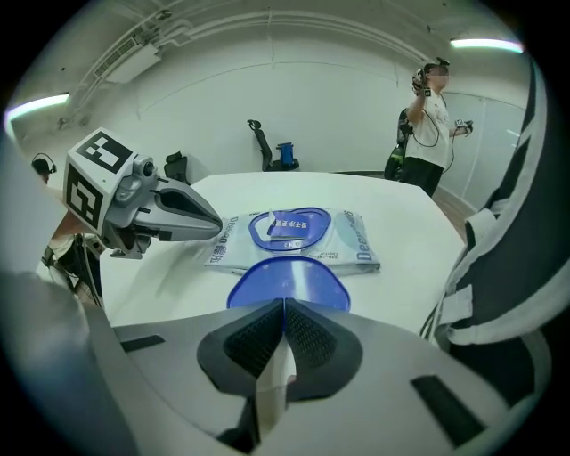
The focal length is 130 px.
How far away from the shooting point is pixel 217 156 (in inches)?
84.58

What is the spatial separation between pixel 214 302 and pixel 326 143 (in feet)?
9.674

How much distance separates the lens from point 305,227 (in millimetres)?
164

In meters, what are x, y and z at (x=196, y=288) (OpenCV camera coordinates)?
(-0.110, 0.069, 0.141)

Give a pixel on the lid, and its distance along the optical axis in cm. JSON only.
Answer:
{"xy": [287, 282], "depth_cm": 12.8}

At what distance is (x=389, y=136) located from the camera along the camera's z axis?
7.234 ft

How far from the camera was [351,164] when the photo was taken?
8.510 feet

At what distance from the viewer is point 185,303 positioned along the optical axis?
125 millimetres

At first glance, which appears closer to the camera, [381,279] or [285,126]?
[381,279]

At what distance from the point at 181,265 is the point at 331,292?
21.2 cm

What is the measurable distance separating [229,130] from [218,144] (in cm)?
32.1

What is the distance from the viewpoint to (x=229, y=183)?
1.455 feet

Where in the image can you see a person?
[429,120]

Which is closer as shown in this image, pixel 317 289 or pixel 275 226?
pixel 317 289

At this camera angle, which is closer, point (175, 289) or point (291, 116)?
point (175, 289)

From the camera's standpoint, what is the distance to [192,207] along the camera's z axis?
0.162m

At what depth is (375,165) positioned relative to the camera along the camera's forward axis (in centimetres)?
263.8

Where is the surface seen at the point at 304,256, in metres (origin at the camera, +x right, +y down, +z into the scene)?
(0.020, 0.026, 0.141)

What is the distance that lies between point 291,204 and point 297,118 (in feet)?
8.488
